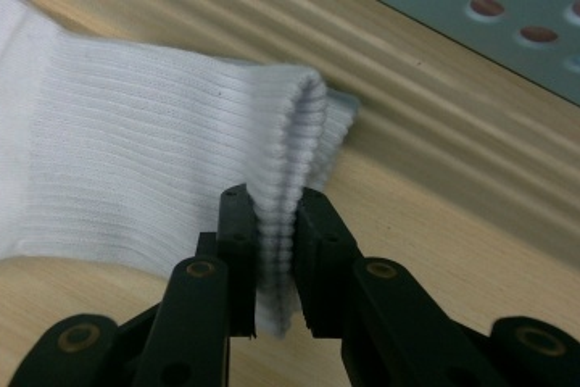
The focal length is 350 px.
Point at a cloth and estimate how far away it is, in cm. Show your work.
Position in the image: (79, 139)
Opposite edges: (88, 259), (130, 42)
Span in the image = √((130 − 88)² + (259 − 42)²) = 221 px
True span ≈ 6.5 cm
Depth = focal length × true span / span in the image = 350 × 6.5 / 221 = 10.3 cm
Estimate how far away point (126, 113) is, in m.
0.098
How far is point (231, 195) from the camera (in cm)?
9.4
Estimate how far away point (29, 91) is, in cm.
10.0
